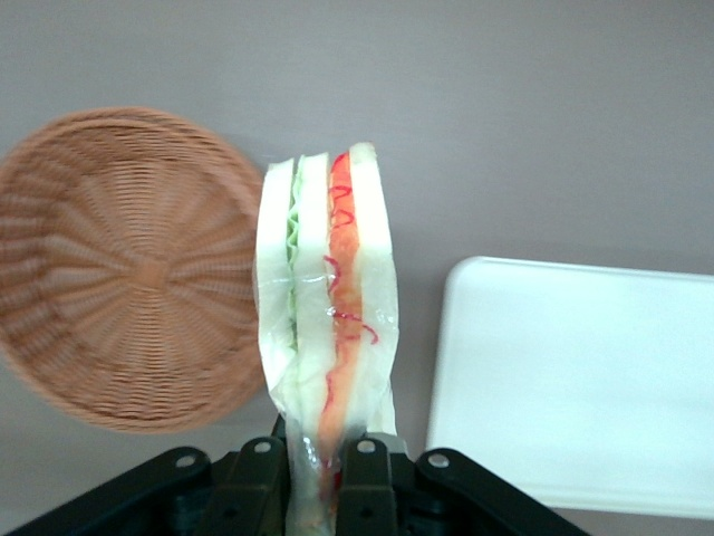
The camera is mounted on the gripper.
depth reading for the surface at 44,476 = 0.470 metres.
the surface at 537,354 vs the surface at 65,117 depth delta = 0.092 metres.
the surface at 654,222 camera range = 0.429 metres.
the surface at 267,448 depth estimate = 0.116 metres.
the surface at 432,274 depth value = 0.437 metres.
